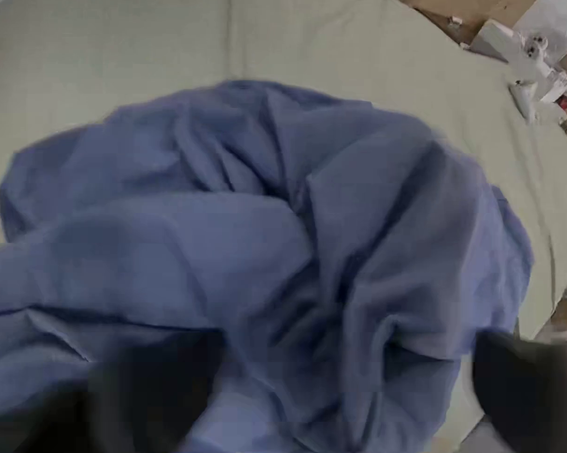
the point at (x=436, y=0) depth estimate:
39.3 cm
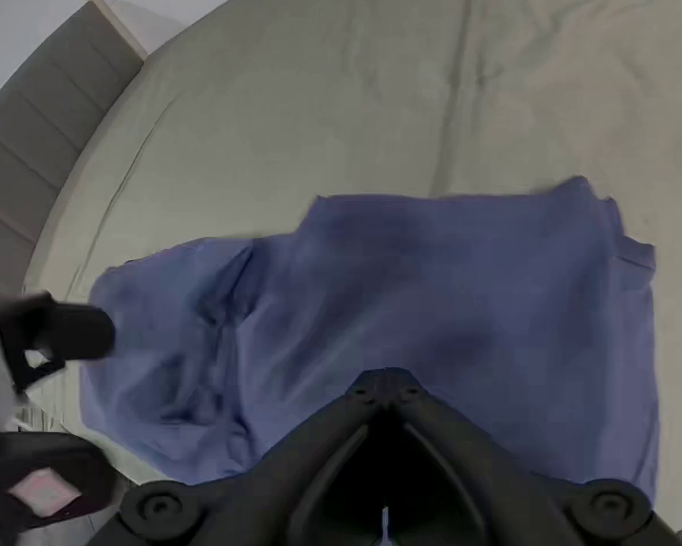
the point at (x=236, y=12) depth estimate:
62.3 cm
